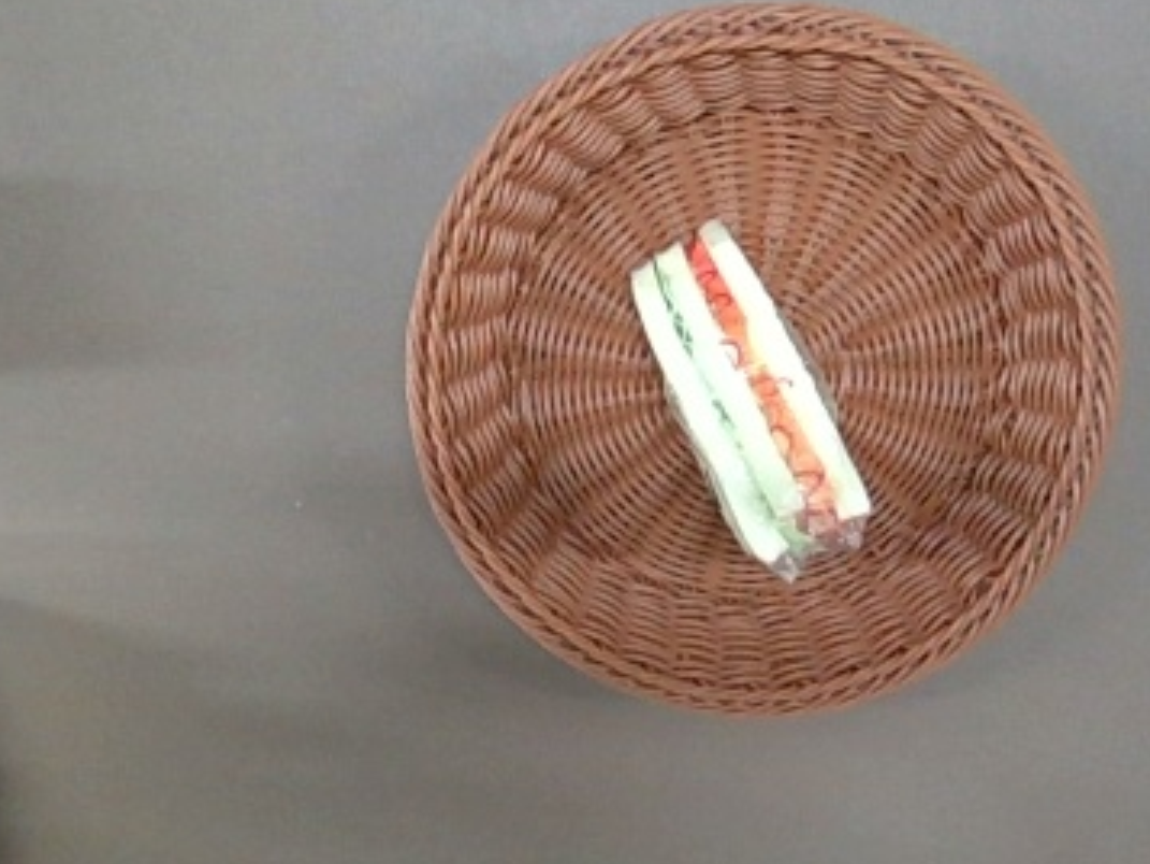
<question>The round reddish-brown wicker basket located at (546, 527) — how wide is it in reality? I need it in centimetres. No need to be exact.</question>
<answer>roughly 29 cm</answer>
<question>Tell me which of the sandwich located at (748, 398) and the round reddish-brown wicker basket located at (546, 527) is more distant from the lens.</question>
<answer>the round reddish-brown wicker basket</answer>
